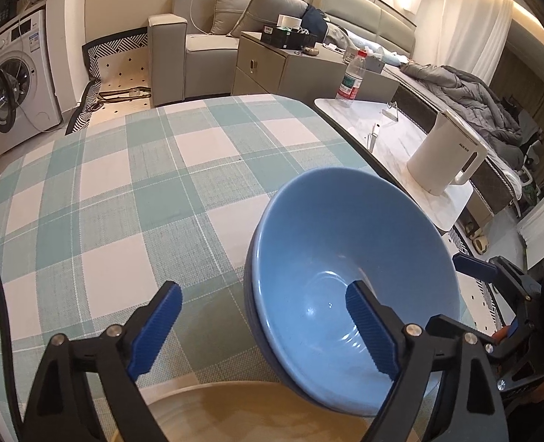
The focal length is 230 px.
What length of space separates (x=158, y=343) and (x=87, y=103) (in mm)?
1690

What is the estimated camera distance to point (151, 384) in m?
0.129

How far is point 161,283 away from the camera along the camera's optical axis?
0.600 ft

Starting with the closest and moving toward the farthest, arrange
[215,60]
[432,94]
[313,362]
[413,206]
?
[313,362], [413,206], [215,60], [432,94]

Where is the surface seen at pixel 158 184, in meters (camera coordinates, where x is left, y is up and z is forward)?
(0.135, 0.044, 0.244)

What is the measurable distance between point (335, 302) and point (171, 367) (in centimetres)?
15.0

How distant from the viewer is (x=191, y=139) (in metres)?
0.301

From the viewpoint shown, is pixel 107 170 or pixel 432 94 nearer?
pixel 107 170

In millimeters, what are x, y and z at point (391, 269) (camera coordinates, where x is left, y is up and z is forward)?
(-108, -44, 182)

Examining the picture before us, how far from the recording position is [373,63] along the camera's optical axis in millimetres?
728

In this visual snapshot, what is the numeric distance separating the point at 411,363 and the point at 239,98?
0.463m

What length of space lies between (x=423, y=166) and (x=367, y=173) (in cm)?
50.7

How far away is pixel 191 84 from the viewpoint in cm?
104.7

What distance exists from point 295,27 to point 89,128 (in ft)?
2.989

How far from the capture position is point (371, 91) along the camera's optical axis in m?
0.848

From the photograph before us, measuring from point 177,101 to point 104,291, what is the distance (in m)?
1.272

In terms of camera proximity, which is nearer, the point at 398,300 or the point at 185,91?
the point at 398,300

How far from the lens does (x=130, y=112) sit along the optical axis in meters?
1.014

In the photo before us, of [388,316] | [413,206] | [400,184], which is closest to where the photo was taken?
[388,316]

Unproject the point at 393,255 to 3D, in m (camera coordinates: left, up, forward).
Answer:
(-0.109, -0.030, 0.181)

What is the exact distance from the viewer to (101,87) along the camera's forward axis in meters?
1.146

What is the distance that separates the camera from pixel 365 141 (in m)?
0.590

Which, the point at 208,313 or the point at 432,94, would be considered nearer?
the point at 208,313
